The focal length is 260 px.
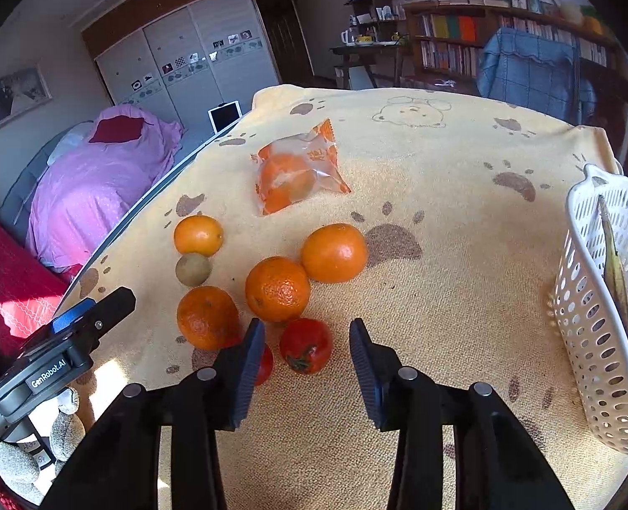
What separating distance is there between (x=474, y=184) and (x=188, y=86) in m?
3.89

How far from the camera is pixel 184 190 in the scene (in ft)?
1.00

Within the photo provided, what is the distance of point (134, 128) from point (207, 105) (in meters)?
1.88

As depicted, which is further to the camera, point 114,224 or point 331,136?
point 114,224

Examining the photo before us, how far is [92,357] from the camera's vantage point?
16.6 cm

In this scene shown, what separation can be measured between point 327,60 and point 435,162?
466.1 centimetres

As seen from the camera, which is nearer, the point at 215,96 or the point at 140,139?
the point at 140,139

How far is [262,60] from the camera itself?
9.070ft

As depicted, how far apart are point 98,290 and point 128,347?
0.387 ft

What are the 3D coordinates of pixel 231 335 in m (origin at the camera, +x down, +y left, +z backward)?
(0.048, 0.049, -0.144)

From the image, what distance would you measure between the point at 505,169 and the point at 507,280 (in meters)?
0.13

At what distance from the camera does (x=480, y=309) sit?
0.13m

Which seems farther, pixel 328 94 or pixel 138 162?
pixel 138 162

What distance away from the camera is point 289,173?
207 mm

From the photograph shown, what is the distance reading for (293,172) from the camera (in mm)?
206

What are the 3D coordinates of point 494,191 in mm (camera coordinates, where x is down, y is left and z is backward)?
(-56, -159, -180)

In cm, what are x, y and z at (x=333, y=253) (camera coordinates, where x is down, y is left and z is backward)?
(-0.1, -1.1, -14.8)

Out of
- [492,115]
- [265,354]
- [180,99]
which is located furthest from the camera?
[180,99]

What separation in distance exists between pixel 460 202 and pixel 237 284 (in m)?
0.19

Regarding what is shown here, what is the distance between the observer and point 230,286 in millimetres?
189

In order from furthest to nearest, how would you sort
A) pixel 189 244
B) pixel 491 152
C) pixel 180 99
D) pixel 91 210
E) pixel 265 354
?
pixel 180 99
pixel 91 210
pixel 491 152
pixel 189 244
pixel 265 354

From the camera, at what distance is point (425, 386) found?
6.7 cm

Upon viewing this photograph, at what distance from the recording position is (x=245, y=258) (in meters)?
0.20
